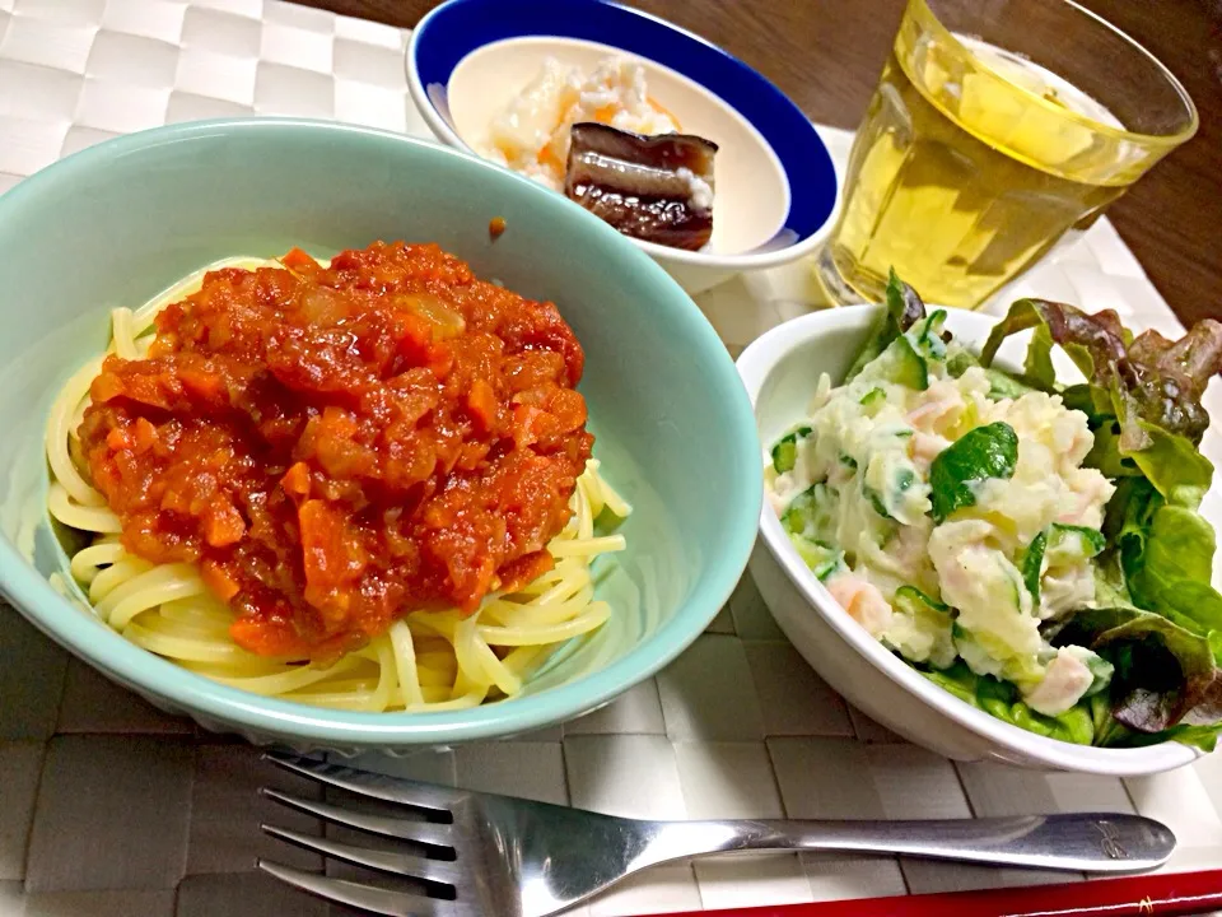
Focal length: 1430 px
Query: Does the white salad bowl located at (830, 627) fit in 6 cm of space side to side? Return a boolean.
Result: false
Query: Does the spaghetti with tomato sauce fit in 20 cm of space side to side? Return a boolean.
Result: true
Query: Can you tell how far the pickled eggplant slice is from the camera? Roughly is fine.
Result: about 39 cm
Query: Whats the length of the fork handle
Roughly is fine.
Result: about 11 cm
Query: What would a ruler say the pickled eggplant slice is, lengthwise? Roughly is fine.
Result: about 4 cm
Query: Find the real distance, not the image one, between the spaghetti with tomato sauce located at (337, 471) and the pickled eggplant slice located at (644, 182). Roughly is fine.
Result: about 16 cm
